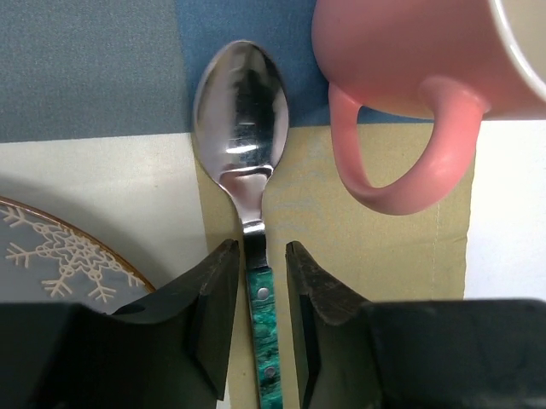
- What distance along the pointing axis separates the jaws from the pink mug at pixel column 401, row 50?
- Looking down the gripper's axis, the fingertips are behind the pink mug at pixel column 401, row 50 by 0.6 cm.
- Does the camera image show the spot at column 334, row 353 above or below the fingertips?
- In the camera image, the spot at column 334, row 353 is below the fingertips.
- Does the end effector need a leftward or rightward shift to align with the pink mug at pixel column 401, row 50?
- The pink mug at pixel column 401, row 50 is positioned to the gripper's right.
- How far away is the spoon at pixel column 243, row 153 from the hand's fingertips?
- Straight-line range from the fingertips to the spoon at pixel column 243, row 153: 4.2 cm.
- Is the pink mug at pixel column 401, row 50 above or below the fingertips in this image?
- The pink mug at pixel column 401, row 50 appears above the fingertips in the image.
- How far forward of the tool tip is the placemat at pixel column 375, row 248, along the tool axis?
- The approach depth from the fingertips to the placemat at pixel column 375, row 248 is about 1.6 cm.
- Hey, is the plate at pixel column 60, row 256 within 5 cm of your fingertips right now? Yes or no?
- no
